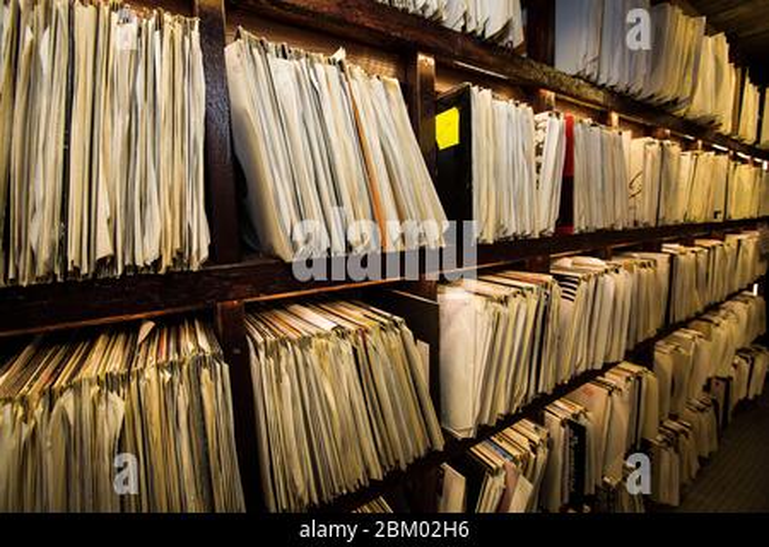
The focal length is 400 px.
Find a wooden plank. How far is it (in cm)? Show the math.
Position in the image: (241, 399)
Opposite edges: (229, 303), (255, 510)
Size in the image = sqrt((255 - 229)^2 + (510 - 303)^2) = 209 px
Actual size ≈ 38.6 cm
Depth = focal length * actual size / size in the image = 400 * 38.6 / 209 = 73.9 cm
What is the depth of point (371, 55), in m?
1.079
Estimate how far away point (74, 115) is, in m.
0.596
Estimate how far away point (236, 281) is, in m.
0.719
